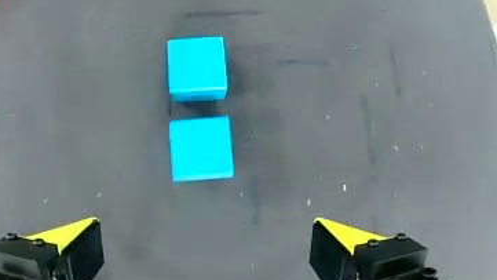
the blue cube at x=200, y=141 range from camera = 145 millimetres
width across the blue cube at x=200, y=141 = 30 millimetres
